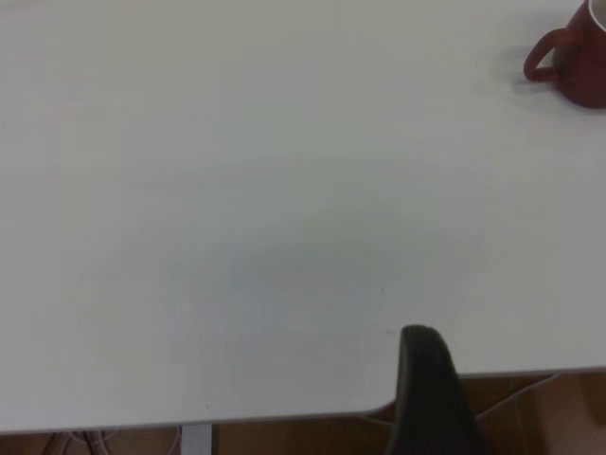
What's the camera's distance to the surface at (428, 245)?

From the lens, the surface at (428, 245) is about 15.9 inches away.

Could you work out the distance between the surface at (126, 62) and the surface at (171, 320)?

Going straight from the surface at (126, 62) to the surface at (171, 320) covers 8.7 inches.

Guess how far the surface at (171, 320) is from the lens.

The distance between the camera and the surface at (171, 320) comes out to 14.9 inches.

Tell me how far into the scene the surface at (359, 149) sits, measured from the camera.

The distance between the camera and the surface at (359, 149) comes out to 17.2 inches.

